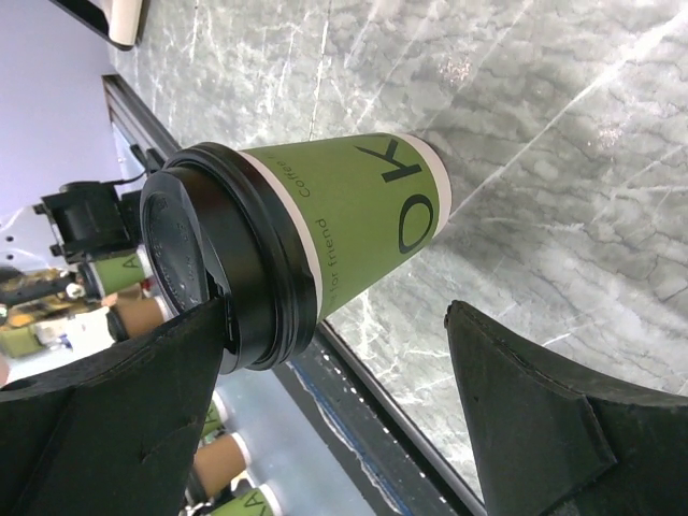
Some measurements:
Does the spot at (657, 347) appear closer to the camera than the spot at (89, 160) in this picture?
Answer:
yep
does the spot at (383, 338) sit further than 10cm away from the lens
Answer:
yep
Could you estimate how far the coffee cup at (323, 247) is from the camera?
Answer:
The camera's distance to the coffee cup at (323, 247) comes out to 14.3cm.
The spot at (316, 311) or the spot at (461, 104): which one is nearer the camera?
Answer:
Between the spot at (316, 311) and the spot at (461, 104), the lens is nearest to the spot at (316, 311).
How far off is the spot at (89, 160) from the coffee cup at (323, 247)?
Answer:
distance from the coffee cup at (323, 247) to the spot at (89, 160) is roughly 76.1cm
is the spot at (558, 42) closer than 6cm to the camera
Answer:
nope
